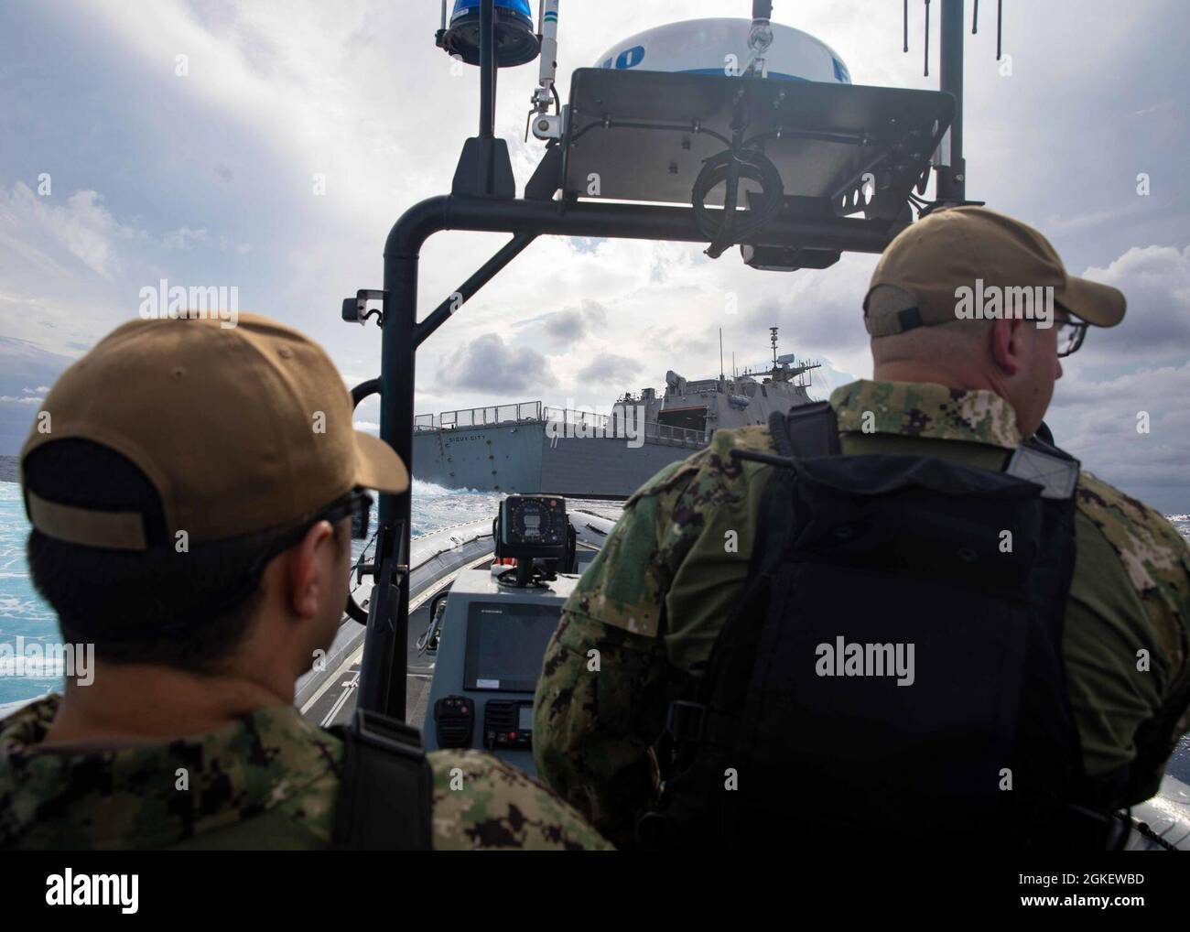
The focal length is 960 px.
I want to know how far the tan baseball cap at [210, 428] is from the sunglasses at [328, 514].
roughly 9.7 cm

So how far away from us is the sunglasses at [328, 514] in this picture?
roughly 65.2 cm

